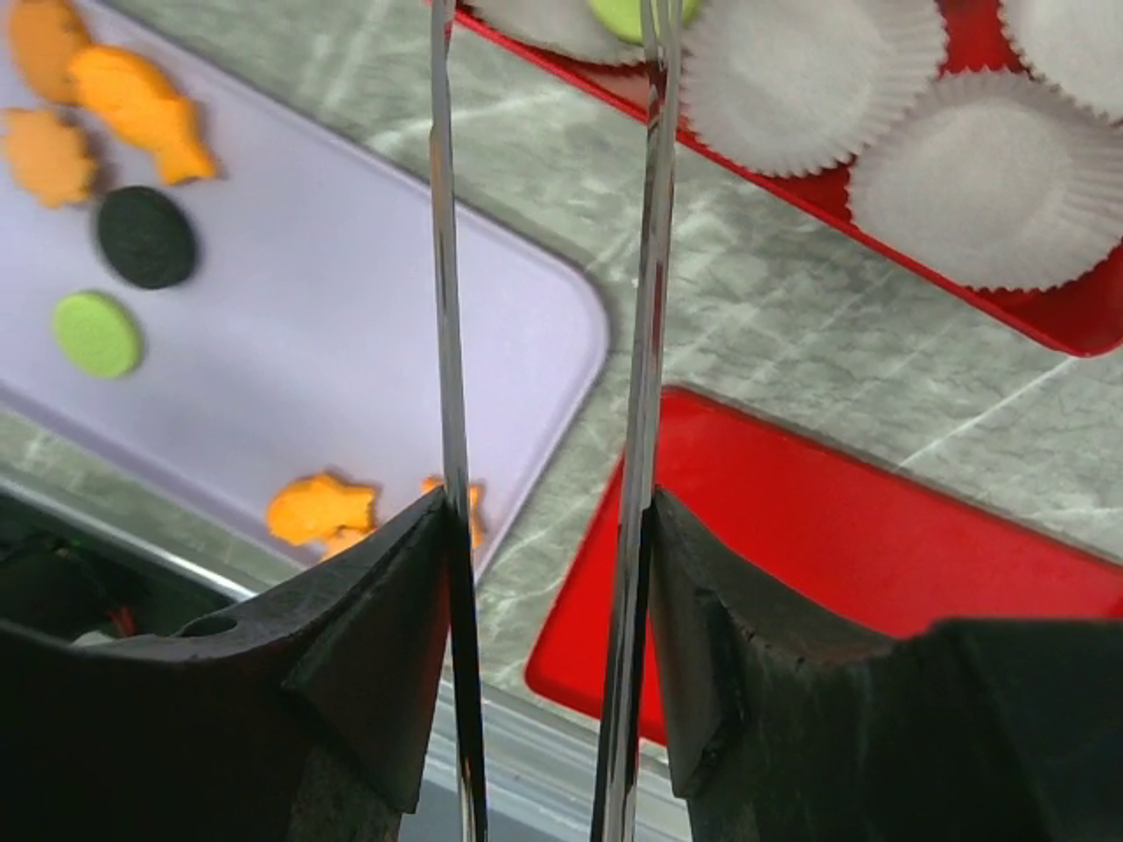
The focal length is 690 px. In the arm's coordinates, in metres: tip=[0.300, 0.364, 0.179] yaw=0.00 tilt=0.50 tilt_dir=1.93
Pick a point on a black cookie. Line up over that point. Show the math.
Black cookie: at (146, 237)
Spot straight below the gripper: (638, 312)
Offset right in the image: about -0.221 m
Offset up in the image: about 0.030 m
Image right, in the arm's axes = (cos(yaw), sin(yaw)) = (cos(0.00), sin(0.00)) = (1.000, 0.000)
Image up, in the arm's axes = (-sin(yaw), cos(yaw)) = (0.000, 1.000)
Move = offset right * image right + offset up * image up = -0.221 * (1.000, 0.000) + 0.030 * (0.000, 1.000) = (-0.221, 0.030) m
New position = tip + move = (0.300, 0.364) + (-0.221, 0.030) = (0.079, 0.394) m
Length of the move = sqrt((-0.221)^2 + 0.030^2) = 0.223 m
Lined up before the move (within 0.02 m)? 0.223 >= 0.02, so no
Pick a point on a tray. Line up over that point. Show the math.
Tray: at (290, 367)
Spot straight below the gripper: (638, 312)
Offset right in the image: about -0.169 m
Offset up in the image: about -0.033 m
Image right, in the arm's axes = (cos(yaw), sin(yaw)) = (cos(0.00), sin(0.00)) = (1.000, 0.000)
Image up, in the arm's axes = (-sin(yaw), cos(yaw)) = (0.000, 1.000)
Move = offset right * image right + offset up * image up = -0.169 * (1.000, 0.000) + (-0.033) * (0.000, 1.000) = (-0.169, -0.033) m
New position = tip + move = (0.300, 0.364) + (-0.169, -0.033) = (0.131, 0.331) m
Length of the move = sqrt((-0.169)^2 + (-0.033)^2) = 0.172 m
Lined up before the move (within 0.02 m)? 0.172 >= 0.02, so no
